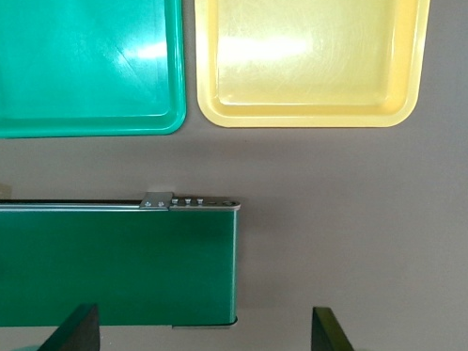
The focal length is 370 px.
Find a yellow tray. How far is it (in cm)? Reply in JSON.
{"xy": [310, 40], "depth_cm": 44.1}
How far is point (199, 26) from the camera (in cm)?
41.3
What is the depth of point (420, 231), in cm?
50.9
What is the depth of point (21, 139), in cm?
45.3
